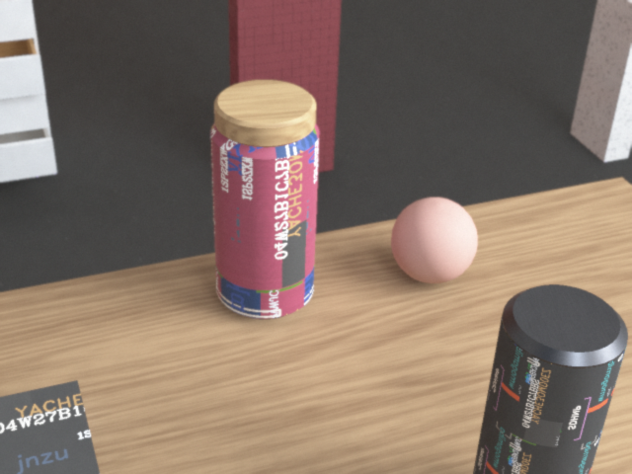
**Who's closer to the camera, the jar at (x=265, y=197) or pixel (x=596, y=357)?**
pixel (x=596, y=357)

**The ball at (x=434, y=240) and pixel (x=11, y=449): which one is nearer to the camera?**
pixel (x=11, y=449)

**What's the camera's distance to pixel (x=278, y=95) (inches)? Number only.**
22.0

**What is the depth value of pixel (x=393, y=159) (inches)? Number only.**
99.2

**What's the camera depth reading for pixel (x=398, y=28) (inches)? Number only.**
126.9

**What's the distance from my viewpoint to pixel (x=393, y=132) (inches)? Number only.**
103.8

